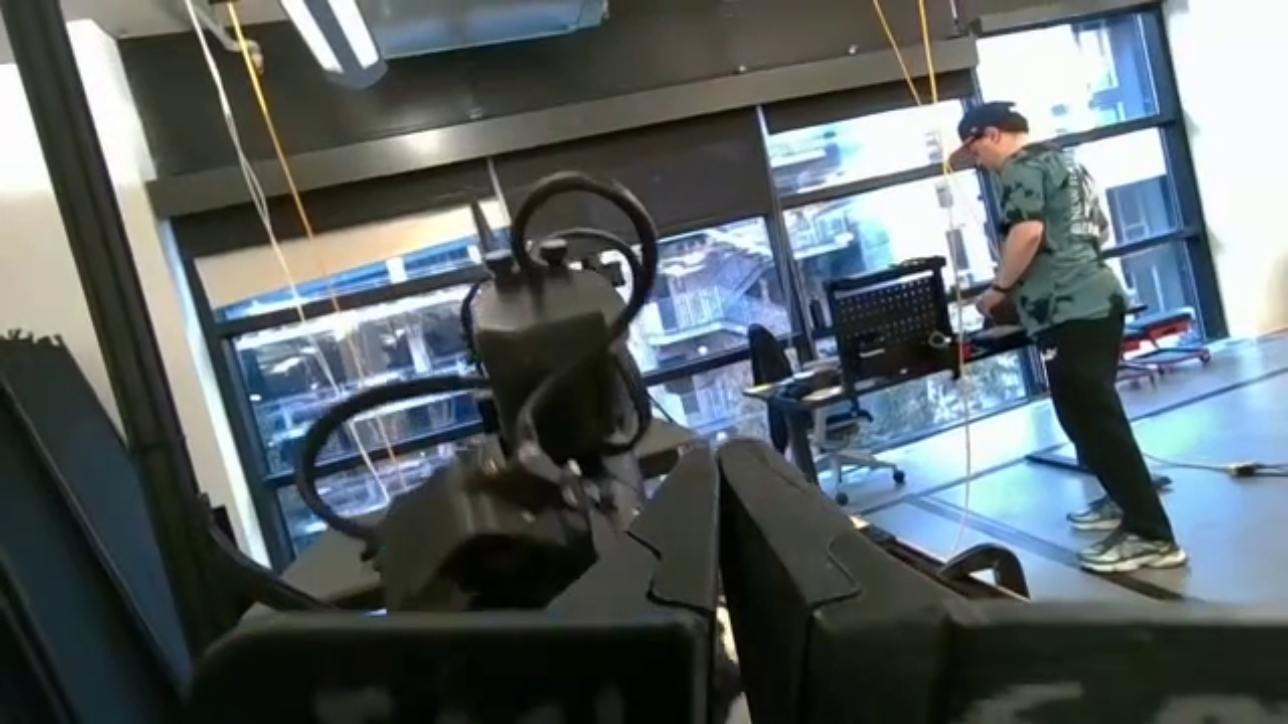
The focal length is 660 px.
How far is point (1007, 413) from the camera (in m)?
4.080
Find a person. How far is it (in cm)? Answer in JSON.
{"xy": [1057, 302], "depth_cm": 237.5}
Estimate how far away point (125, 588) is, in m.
2.372
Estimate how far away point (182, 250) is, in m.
3.275
